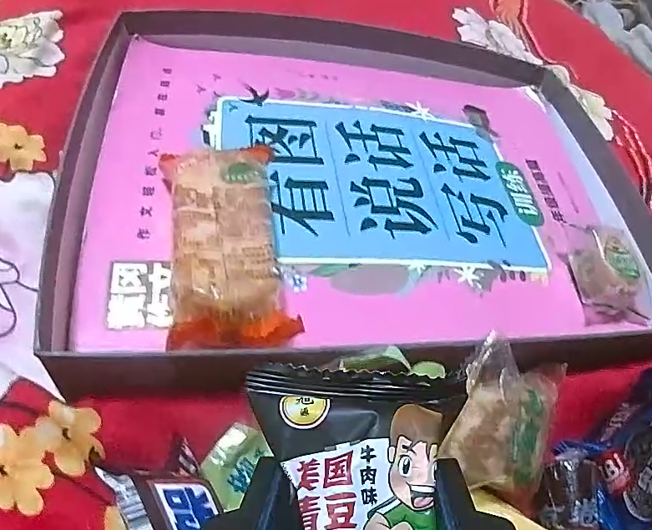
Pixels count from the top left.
distance the tray near column 57, row 270 to point column 510, row 436 (cm)	16.8
depth of the tray near column 57, row 270 (cm)	16.7
camera distance difference point column 427, row 228 vs point column 195, row 335 (cm)	8.4
point column 510, row 436 camera depth (cm)	15.7
